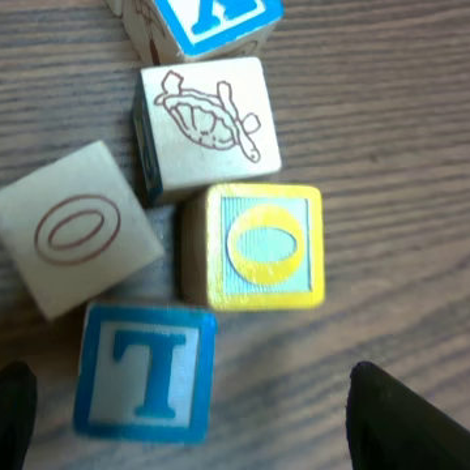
Which of the turtle cube at <203, 106> or the blue-framed block at <203, 33> has the larger y coordinate if y increases downward in the image? Format: JSON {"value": "the turtle cube"}
Suppose the wrist-camera picture is spun 180 degrees. Of the turtle cube at <203, 106> or the blue-framed block at <203, 33>, which ends up closer to the image's top? Format: JSON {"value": "the turtle cube"}
